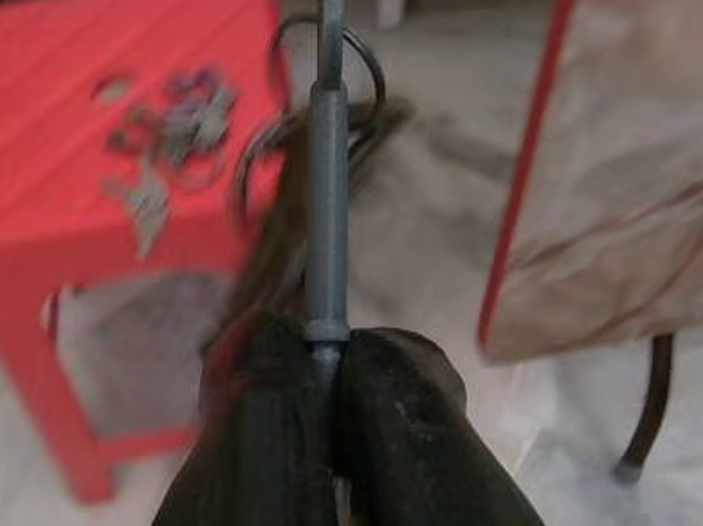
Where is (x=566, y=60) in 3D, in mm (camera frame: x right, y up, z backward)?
(108, 102, -391)

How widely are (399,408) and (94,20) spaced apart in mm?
601

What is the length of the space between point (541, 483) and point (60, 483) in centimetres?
55.3

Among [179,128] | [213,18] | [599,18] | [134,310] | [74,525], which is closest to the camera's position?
[599,18]

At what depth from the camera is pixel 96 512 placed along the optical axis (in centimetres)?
79.0

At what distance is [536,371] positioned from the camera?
0.915 metres

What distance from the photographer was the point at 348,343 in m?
0.091

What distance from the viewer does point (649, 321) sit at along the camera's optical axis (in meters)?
0.640

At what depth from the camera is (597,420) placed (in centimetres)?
88.2

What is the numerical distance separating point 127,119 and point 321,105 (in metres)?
0.453

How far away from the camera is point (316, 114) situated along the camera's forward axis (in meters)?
0.109

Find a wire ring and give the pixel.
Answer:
(357, 58)

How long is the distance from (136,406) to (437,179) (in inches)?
20.40

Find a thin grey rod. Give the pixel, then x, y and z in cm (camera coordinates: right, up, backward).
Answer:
[328,150], at (-0.3, 1.6, -10.6)

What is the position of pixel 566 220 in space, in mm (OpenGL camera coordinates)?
(140, 27, -501)

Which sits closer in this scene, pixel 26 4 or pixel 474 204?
pixel 26 4

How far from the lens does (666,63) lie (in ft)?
1.347

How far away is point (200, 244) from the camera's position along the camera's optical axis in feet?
1.641

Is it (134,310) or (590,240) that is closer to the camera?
(590,240)
